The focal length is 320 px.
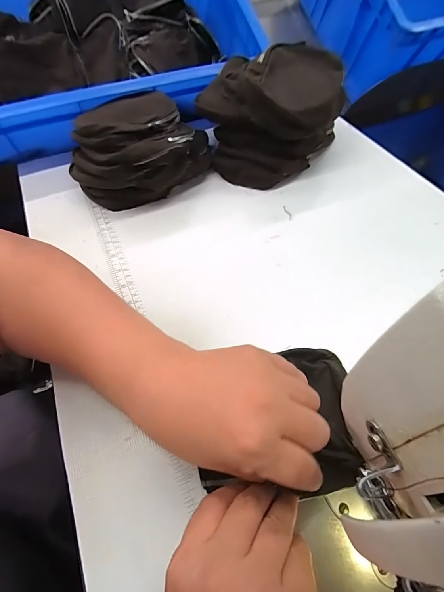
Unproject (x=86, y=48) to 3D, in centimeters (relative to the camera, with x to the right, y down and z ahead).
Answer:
(-22.0, -40.5, 53.4)

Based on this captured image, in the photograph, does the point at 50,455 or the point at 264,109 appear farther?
the point at 264,109

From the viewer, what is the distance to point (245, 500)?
19.3cm

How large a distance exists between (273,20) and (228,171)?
68.1cm

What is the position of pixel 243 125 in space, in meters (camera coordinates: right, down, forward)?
(0.031, -0.238, 0.443)

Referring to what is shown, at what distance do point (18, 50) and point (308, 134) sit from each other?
0.472 meters

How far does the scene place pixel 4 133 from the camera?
469 millimetres

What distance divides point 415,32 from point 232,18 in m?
0.359

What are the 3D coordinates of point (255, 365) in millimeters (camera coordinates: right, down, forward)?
(22, 45, 202)

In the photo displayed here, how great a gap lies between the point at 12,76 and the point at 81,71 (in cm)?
10.4

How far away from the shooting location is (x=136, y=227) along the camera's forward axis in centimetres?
41.2

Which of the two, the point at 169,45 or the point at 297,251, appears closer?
the point at 297,251

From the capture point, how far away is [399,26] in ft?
1.954

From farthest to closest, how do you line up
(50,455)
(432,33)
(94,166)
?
(432,33)
(94,166)
(50,455)

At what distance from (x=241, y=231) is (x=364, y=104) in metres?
0.587

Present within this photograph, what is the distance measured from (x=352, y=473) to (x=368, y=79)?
82.0 cm

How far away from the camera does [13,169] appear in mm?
511

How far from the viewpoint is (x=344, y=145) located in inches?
20.08

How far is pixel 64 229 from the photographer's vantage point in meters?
0.422

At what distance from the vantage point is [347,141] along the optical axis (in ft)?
1.697

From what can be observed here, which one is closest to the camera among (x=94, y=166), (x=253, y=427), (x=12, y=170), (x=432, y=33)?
(x=253, y=427)

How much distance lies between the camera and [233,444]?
0.174 metres

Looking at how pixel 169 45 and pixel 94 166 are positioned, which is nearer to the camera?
pixel 94 166
